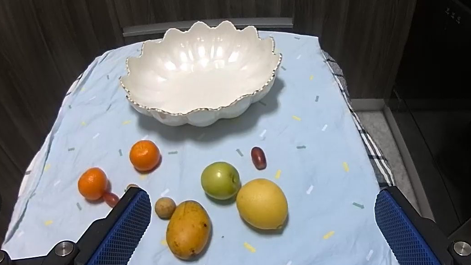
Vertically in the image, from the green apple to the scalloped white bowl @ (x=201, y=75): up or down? up
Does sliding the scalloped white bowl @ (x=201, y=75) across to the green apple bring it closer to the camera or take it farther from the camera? closer
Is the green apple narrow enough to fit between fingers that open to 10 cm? yes
